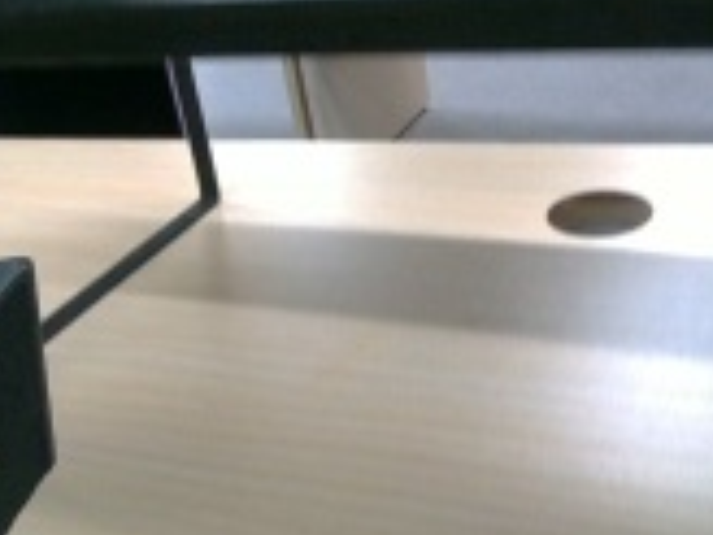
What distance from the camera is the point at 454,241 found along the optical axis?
1.592 ft

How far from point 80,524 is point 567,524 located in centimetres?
17.0

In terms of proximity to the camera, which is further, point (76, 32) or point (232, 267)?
point (232, 267)

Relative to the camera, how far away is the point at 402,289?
451 millimetres

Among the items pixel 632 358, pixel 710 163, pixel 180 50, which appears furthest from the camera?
pixel 710 163

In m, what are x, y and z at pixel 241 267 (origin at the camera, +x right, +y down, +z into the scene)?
(-0.060, 0.000, 0.496)

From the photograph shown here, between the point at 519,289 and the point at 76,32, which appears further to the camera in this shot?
the point at 519,289

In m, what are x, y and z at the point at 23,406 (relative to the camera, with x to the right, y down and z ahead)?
(-0.032, 0.013, 0.091)

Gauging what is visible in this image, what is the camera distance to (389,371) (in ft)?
1.295

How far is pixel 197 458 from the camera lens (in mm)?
363

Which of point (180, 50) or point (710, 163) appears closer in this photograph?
point (180, 50)

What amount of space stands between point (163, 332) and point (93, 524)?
0.409 feet

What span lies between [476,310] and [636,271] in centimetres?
7.9

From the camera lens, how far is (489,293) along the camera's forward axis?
438 mm

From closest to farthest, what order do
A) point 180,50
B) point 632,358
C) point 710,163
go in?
point 180,50
point 632,358
point 710,163

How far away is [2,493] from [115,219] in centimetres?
50.2

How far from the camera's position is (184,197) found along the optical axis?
0.586m

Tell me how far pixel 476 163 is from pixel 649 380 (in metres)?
0.227

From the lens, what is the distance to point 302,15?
24.3 centimetres

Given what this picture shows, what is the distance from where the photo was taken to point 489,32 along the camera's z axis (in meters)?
0.227

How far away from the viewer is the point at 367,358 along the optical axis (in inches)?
15.94

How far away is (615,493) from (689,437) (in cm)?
4.0

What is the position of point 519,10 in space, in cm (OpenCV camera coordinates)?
(3.9, -6.1, 22.3)
